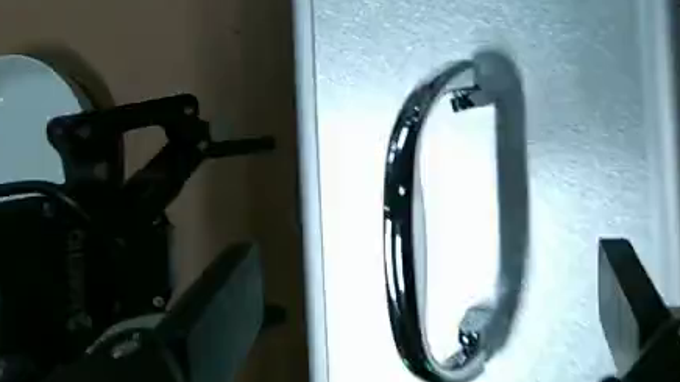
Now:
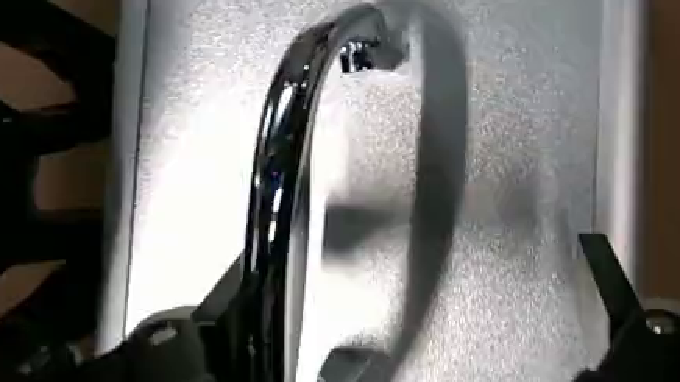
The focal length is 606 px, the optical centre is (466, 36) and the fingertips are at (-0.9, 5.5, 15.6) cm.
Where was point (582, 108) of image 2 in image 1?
[631, 123]
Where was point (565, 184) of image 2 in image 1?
[625, 180]
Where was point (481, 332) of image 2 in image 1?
[573, 294]
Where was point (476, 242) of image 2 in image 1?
[561, 227]
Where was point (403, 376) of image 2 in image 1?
[519, 326]
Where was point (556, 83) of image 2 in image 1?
[609, 107]
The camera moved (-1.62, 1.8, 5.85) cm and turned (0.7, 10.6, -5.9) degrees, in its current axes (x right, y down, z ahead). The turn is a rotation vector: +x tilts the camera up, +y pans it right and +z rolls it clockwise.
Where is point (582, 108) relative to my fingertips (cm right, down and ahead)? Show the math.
Match in image 1: (631, 123)
Lens distortion: small
Without the rotation = (631, 123) rotated by (-0.7, -10.6, 5.9) degrees = (506, 138)
Disparity in x = 506 − 582 = -76 px
Pixels from centre = 506 − 466 = 40 px
Depth = (focal length × move right − pixels from centre × move ahead) ÷ disparity = (606 × (-1.62) − 40 × 5.85) ÷ (-76) = (-981.72 − 234) ÷ (-76) = -1215.72 ÷ (-76) = 16.0 cm
Right of the camera = (x − centre x) × depth ÷ focal length = (582 − 466) × 16.0 ÷ 606 = 3.1 cm
Down from the camera = (y − centre y) × depth ÷ focal length = (108 − 36) × 16.0 ÷ 606 = 1.9 cm
Offset = (right, down, depth) − fingertips = (3.1, 1.9, 16.0) − (-0.9, 5.5, 15.6) = (4.0, -3.6, 0.4) cm
If I closed now, would that point be between the fingertips? no
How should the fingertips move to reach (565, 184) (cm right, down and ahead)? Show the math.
Match in image 1: (625, 180)
Lens distortion: small
Without the rotation = (625, 180) rotated by (-0.7, -10.6, 5.9) degrees = (495, 193)
Disparity in x = 495 − 565 = -70 px
Pixels from centre = 495 − 466 = 29 px
Depth = (focal length × move right − pixels from centre × move ahead) ÷ disparity = (606 × (-1.62) − 29 × 5.85) ÷ (-70) = (-981.72 − 169.65) ÷ (-70) = -1151.37 ÷ (-70) = 16.4 cm
Right of the camera = (x − centre x) × depth ÷ focal length = (565 − 466) × 16.4 ÷ 606 = 2.7 cm
Down from the camera = (y − centre y) × depth ÷ focal length = (184 − 36) × 16.4 ÷ 606 = 4.0 cm
Offset = (right, down, depth) − fingertips = (2.7, 4.0, 16.4) − (-0.9, 5.5, 15.6) = (3.6, -1.5, 0.8) cm
If I closed now, would that point be between the fingertips? maybe
